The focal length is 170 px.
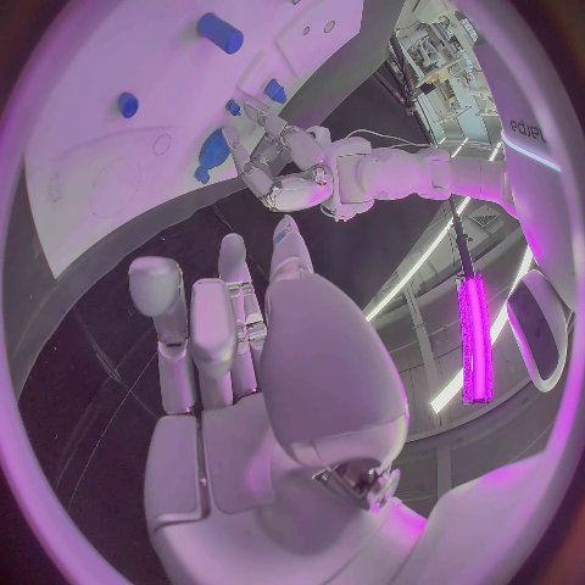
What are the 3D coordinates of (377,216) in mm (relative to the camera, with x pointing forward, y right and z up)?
(926, 585, 392)

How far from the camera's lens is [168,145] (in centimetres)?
13.5

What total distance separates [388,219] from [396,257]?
0.258 metres

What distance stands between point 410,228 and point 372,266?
0.362m

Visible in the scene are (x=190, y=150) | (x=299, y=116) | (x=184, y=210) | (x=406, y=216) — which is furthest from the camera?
(x=406, y=216)

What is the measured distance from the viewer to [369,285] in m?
1.170

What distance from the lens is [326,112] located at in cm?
48.5

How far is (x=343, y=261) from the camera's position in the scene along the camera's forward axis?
107.7cm

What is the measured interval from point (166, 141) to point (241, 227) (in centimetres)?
85.1

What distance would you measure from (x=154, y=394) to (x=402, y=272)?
3481mm

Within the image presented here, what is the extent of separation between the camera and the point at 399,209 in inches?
34.76

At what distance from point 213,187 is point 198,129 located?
6.83 inches

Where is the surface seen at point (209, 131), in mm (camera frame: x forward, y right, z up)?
(173, -110, 181)

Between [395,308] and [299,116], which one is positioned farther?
[395,308]

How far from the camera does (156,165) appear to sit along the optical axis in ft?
0.458

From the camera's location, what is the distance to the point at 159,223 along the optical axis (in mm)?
227

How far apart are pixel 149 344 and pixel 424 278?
3996 mm

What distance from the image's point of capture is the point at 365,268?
1105 millimetres

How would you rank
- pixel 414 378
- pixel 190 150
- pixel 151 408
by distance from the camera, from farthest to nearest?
pixel 414 378 → pixel 151 408 → pixel 190 150

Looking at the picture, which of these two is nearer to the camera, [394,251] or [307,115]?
[307,115]

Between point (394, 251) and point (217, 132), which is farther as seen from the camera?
point (394, 251)

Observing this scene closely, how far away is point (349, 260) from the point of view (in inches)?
42.35

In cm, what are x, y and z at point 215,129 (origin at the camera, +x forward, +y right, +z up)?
(18.1, -10.5, 18.9)
